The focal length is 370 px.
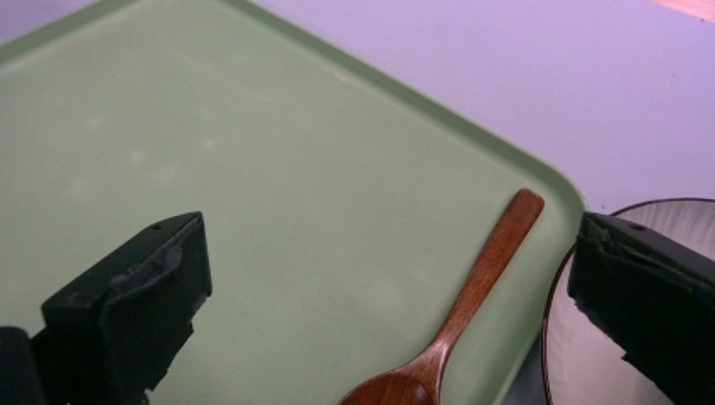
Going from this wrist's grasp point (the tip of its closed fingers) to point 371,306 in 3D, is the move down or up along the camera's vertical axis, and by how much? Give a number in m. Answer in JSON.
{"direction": "down", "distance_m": 0.043}

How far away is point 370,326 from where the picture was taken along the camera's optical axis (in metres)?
0.17

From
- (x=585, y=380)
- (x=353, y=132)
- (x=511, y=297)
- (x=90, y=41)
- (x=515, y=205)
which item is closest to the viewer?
(x=585, y=380)

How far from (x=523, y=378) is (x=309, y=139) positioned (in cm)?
16.9

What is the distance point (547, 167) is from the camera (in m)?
0.21

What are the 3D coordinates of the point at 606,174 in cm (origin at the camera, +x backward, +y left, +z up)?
(-22.0, -15.1, 1.7)

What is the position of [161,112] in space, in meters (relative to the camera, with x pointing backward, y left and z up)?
(-0.239, 0.128, 0.059)

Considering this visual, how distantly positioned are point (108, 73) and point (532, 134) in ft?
0.97

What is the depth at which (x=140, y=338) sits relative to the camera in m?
0.06

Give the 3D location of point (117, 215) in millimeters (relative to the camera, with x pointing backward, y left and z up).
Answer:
(-199, 131, -7)

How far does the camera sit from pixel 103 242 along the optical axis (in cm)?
19.1

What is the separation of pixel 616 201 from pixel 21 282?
319mm

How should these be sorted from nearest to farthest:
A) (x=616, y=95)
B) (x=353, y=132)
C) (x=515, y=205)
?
(x=515, y=205) → (x=353, y=132) → (x=616, y=95)

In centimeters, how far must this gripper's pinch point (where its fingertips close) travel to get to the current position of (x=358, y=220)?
8.6

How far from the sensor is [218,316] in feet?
0.56

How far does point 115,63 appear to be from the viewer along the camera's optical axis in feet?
0.87

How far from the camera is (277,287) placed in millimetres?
179

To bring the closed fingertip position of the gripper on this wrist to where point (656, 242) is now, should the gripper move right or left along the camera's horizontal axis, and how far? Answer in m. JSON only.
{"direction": "right", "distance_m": 0.050}

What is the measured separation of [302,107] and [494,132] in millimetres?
126

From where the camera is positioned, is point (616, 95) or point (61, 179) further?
point (616, 95)

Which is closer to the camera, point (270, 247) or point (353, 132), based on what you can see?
point (270, 247)

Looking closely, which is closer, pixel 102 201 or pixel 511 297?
pixel 511 297

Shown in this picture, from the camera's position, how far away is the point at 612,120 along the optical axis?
243mm

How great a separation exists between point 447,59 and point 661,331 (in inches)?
9.62

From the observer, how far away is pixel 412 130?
0.759 ft

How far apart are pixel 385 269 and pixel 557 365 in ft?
0.27

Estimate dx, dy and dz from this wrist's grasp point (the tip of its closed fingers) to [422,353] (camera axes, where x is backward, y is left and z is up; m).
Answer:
(-0.042, -0.019, -0.057)
